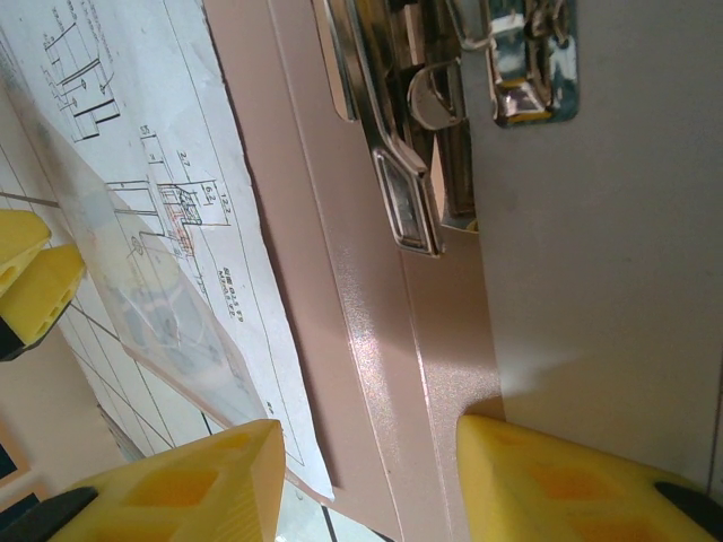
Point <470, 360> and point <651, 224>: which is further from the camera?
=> point <470, 360>
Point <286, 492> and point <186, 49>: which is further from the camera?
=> point <286, 492>
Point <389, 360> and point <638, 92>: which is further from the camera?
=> point <389, 360>
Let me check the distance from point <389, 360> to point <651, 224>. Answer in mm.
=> 59
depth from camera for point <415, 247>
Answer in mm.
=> 72
